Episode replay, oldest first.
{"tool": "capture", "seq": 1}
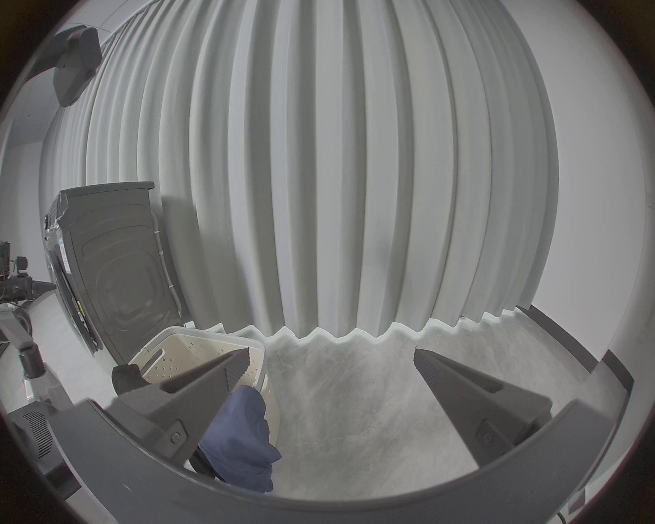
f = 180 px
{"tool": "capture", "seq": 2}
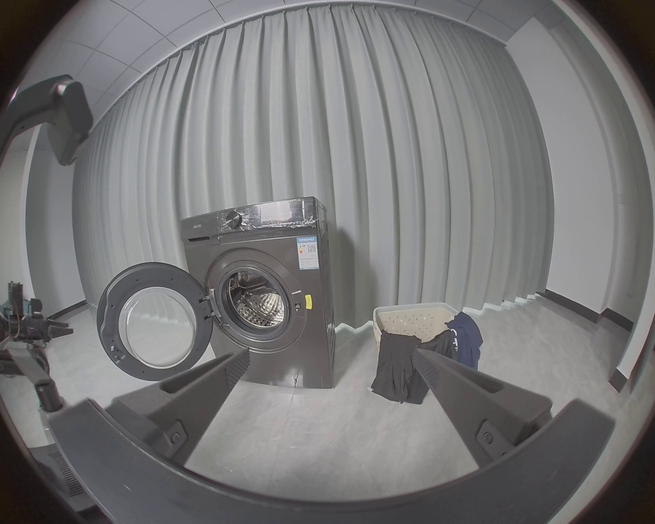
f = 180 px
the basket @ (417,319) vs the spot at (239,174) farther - The spot at (239,174).
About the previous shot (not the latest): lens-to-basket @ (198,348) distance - 46 cm.
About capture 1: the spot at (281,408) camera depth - 53 cm.
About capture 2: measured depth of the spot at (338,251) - 117 cm.
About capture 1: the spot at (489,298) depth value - 81 cm.
